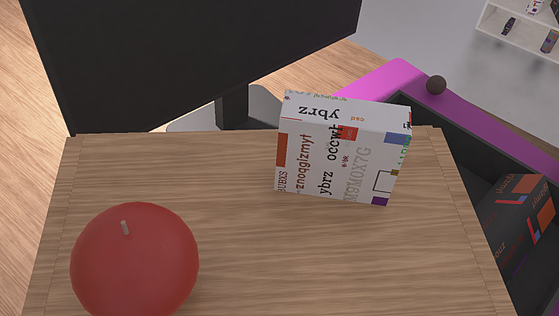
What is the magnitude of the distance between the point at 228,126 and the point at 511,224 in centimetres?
48.2

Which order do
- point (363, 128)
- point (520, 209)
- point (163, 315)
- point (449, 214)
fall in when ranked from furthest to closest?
point (520, 209), point (449, 214), point (363, 128), point (163, 315)

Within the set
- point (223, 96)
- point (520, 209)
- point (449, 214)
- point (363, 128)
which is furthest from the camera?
point (223, 96)

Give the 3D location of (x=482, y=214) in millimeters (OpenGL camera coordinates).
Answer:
(297, -83, -734)

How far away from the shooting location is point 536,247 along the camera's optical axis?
0.786 meters

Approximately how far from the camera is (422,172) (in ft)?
1.291

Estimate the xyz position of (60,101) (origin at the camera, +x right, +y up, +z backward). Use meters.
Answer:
(-0.271, 0.071, -0.621)

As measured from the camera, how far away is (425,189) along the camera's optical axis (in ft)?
1.255

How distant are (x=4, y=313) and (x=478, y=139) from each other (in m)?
0.757

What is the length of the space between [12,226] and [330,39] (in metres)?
0.611

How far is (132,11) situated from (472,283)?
48.6 centimetres

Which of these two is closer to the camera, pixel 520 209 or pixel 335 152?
pixel 335 152

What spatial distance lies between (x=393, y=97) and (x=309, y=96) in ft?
1.939

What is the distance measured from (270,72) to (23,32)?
0.586 meters

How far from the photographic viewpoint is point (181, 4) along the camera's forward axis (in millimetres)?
646

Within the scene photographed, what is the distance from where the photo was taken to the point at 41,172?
2.730 feet

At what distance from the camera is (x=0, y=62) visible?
1.004 metres

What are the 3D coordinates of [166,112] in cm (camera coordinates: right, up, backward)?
(-17.0, 6.8, -75.5)

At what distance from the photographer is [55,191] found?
1.186 feet

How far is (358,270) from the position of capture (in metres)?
0.334

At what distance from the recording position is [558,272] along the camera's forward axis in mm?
753

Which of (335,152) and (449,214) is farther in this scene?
(449,214)
